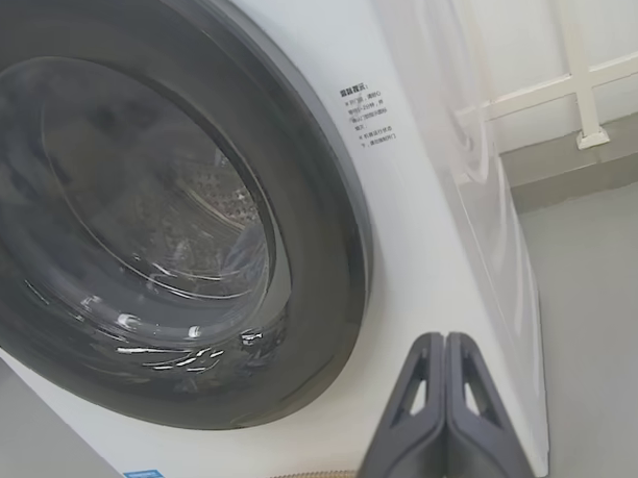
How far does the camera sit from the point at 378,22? Roughly 37.8 centimeters
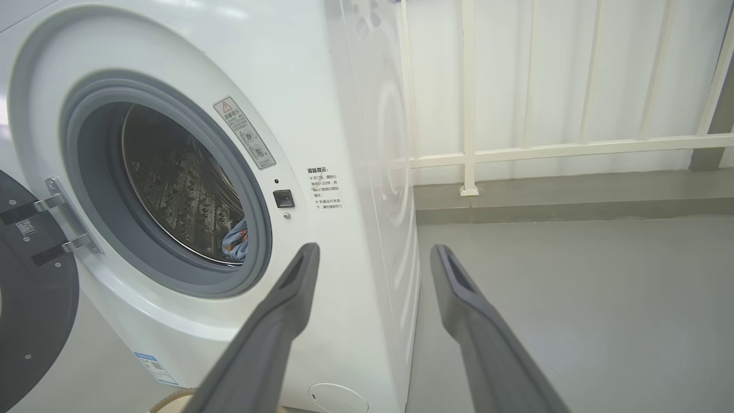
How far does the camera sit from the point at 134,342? Roughly 58.6 centimeters
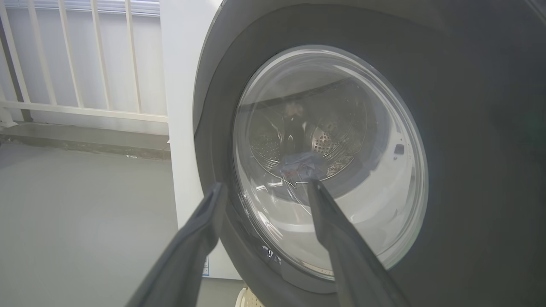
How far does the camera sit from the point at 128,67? Roughly 112.8 centimeters
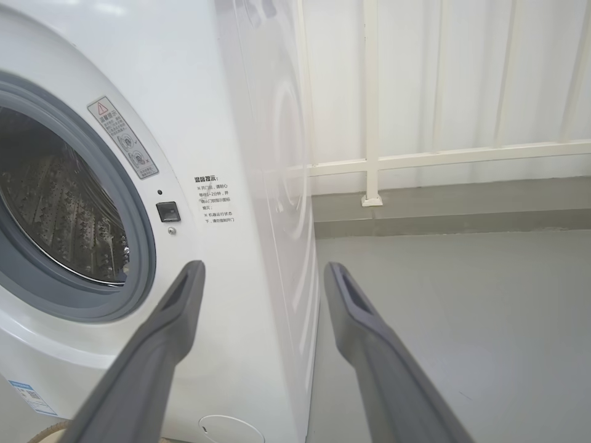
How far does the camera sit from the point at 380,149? Roughly 122.1 centimeters
